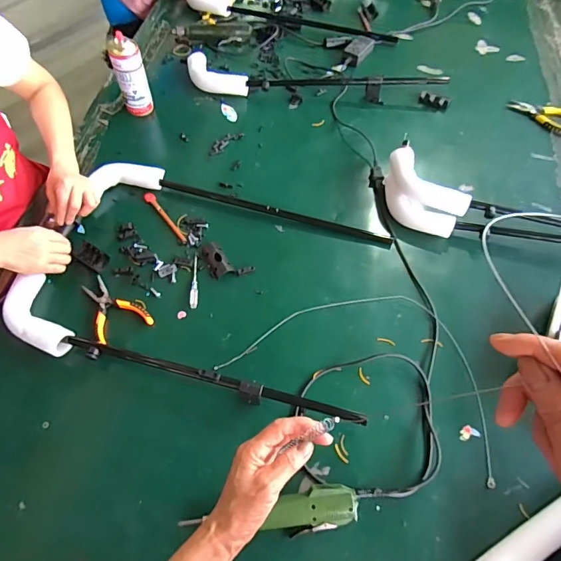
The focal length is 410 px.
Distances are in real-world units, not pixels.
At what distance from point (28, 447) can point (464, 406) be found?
2.347 feet

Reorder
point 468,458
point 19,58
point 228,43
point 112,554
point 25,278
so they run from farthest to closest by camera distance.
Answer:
point 228,43 → point 19,58 → point 25,278 → point 468,458 → point 112,554

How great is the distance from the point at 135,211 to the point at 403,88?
767 millimetres

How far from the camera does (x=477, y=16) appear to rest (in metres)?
1.323

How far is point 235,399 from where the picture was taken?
70.1 cm

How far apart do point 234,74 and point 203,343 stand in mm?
755

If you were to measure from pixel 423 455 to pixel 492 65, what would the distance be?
112.0cm

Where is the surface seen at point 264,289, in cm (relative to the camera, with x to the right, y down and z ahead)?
(-3.2, 1.7, 80.8)

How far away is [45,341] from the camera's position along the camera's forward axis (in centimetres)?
71.4

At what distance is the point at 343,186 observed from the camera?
950 millimetres

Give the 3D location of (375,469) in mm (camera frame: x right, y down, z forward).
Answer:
(149, 295, 646)

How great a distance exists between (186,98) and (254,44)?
0.301 metres

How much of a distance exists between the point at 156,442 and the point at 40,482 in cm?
17.8

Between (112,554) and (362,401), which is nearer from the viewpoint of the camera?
(112,554)

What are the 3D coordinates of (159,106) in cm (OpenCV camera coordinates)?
(-31.4, -45.0, 107.3)

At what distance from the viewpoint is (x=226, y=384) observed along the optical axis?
667 millimetres

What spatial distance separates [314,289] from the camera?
2.659 feet

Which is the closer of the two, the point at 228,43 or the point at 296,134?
the point at 296,134

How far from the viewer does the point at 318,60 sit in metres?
1.179

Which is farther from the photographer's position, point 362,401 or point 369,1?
point 369,1

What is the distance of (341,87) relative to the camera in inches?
43.88

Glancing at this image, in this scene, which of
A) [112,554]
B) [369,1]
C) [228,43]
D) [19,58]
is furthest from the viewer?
[369,1]

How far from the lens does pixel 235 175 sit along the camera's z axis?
0.963 metres
